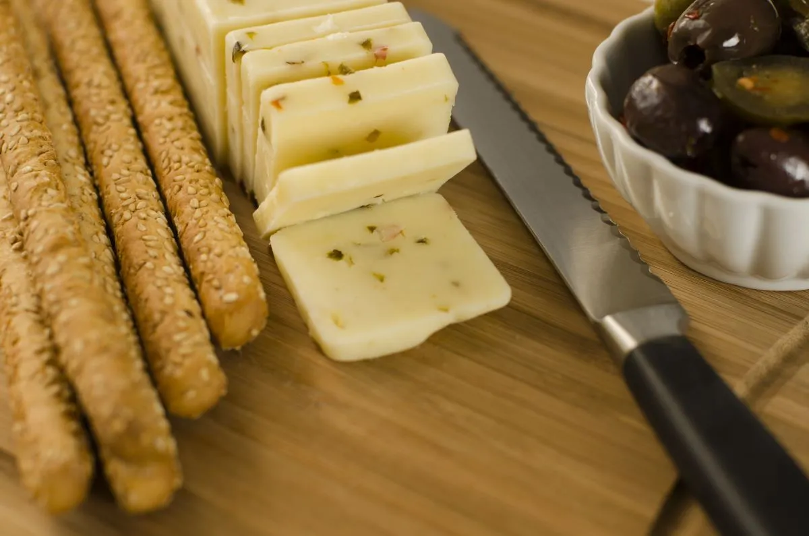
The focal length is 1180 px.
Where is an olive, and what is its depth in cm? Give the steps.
Location: (673, 112)
Endpoints: (632, 87), (715, 138)
Size in pixels = √((715 - 632)² + (138 - 87)²) = 97 px
Real size ≈ 2.3 cm
Depth = focal length × real size / size in pixels = 1180 × 2.3 / 97 = 28.0 cm
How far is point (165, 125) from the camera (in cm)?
32.8
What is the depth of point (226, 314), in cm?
28.7
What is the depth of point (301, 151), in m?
0.30
